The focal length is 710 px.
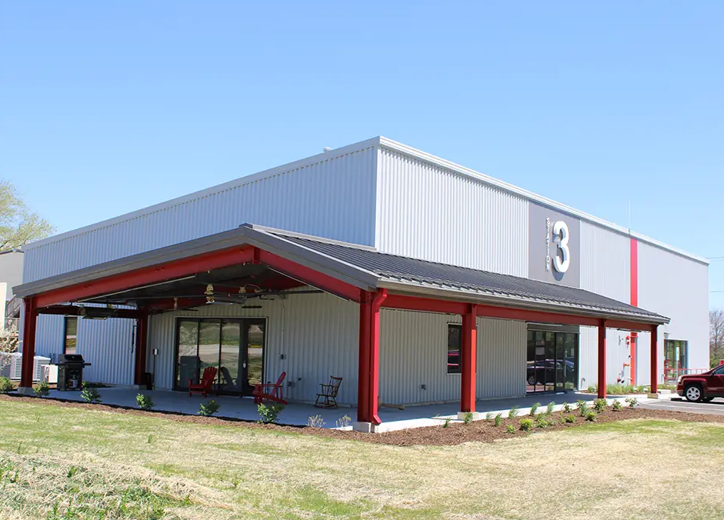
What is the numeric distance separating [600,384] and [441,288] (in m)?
9.56

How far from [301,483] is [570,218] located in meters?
21.9

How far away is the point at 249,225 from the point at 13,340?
51.8 feet

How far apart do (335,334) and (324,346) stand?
0.51m

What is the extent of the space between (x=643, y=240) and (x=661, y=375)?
654 centimetres

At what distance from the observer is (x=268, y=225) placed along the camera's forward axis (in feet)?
70.5

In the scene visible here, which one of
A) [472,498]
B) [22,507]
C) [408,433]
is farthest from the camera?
[408,433]

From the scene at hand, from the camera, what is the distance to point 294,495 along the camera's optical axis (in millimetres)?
7528

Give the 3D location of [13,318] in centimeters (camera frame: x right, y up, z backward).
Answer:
(-1702, -288, -3459)

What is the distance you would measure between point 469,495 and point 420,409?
31.7 feet

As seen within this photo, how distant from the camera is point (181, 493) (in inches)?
271

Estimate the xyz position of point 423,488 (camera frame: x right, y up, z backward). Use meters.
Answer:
(0.72, -2.66, -8.26)

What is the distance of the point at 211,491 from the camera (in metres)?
7.23

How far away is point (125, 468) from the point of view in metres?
7.88

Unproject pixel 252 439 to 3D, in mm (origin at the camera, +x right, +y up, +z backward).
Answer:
(-1751, -2880, -11357)

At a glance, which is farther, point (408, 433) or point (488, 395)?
point (488, 395)

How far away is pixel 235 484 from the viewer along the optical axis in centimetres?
768

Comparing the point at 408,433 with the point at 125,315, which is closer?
the point at 408,433

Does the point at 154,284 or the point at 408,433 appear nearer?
the point at 408,433

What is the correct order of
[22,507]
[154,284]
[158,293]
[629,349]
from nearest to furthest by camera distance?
[22,507], [154,284], [158,293], [629,349]

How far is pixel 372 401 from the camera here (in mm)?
12865

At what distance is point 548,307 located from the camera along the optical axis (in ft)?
58.0

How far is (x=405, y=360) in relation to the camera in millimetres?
18397
